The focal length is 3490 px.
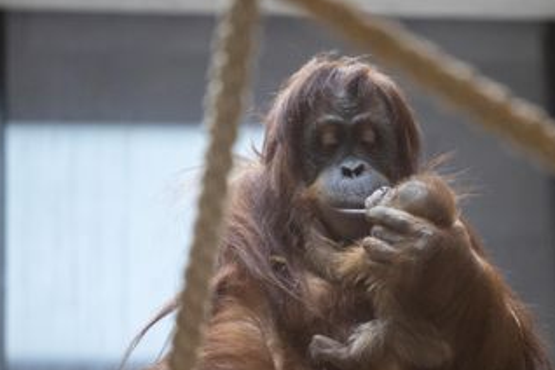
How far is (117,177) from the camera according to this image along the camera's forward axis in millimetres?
11326

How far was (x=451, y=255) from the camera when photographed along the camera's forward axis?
21.4 feet

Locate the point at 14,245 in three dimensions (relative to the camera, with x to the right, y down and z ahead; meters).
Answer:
(-0.84, 0.19, 11.15)

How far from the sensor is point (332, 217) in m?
7.03

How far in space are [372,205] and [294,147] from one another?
0.54 m

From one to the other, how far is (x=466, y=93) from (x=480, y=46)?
8313 millimetres

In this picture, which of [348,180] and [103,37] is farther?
[103,37]

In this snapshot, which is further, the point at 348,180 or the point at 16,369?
the point at 16,369

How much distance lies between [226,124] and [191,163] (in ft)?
24.6

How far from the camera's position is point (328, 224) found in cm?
707

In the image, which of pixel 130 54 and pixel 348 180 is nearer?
pixel 348 180

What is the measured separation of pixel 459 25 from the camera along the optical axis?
1181 centimetres

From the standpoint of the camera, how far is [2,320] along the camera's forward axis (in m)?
10.9

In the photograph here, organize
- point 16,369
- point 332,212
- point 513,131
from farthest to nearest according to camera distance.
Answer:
1. point 16,369
2. point 332,212
3. point 513,131

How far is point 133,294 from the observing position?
1119 cm

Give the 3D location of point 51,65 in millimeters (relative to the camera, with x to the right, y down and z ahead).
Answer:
(-735, -389, 11371)

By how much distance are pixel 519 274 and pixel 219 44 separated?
754 centimetres

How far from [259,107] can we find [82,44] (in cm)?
95

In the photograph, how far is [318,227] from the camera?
7.08 m

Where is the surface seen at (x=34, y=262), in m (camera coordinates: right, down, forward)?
(-0.78, 0.25, 11.19)

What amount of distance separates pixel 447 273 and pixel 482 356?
407 mm

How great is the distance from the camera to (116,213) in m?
11.3

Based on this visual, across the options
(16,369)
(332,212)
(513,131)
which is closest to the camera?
(513,131)
